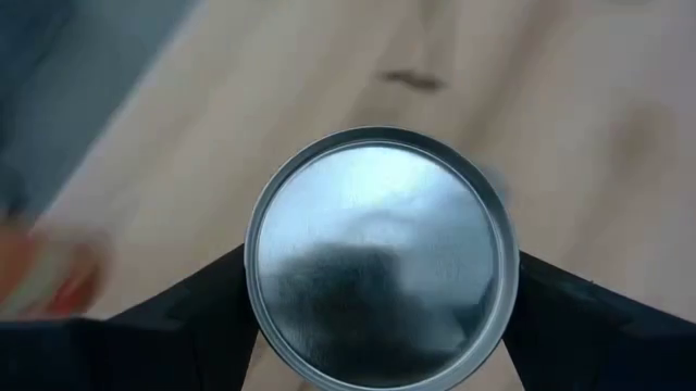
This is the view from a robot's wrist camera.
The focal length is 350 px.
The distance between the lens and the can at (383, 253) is 3.5 inches.
